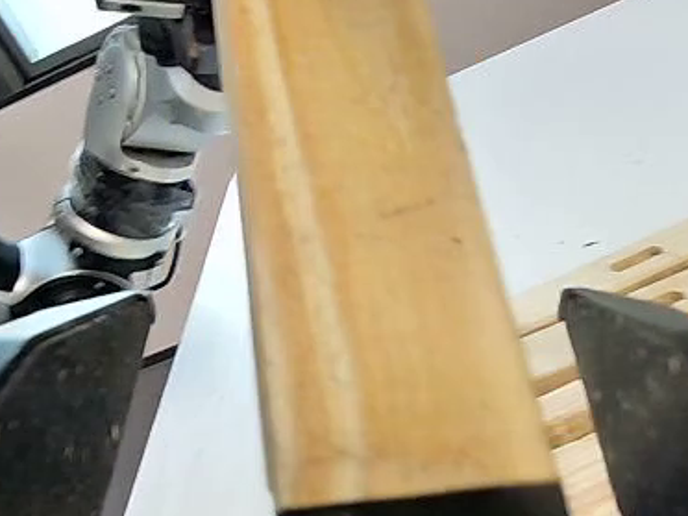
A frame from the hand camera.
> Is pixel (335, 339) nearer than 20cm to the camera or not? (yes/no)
Yes
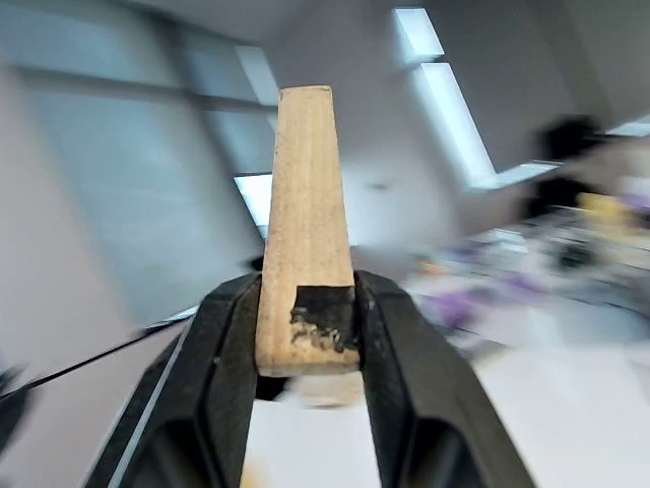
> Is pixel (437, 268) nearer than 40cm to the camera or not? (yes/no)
No
